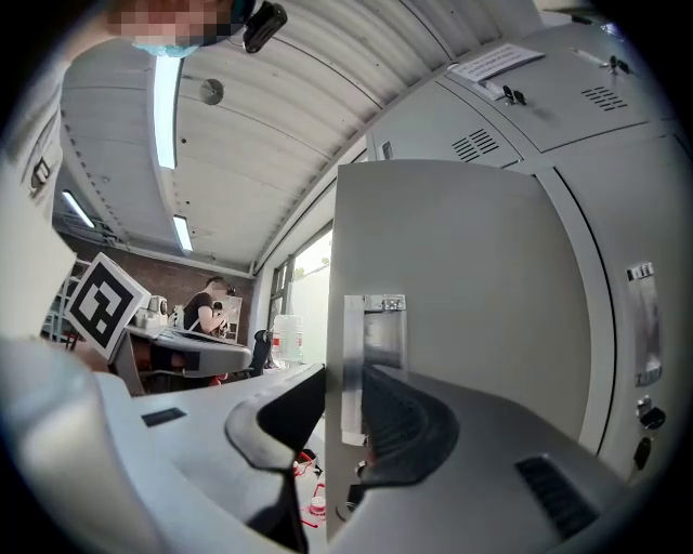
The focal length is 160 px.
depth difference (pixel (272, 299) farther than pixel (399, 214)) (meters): 3.20
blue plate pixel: no blue plate in this image
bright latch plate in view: YES
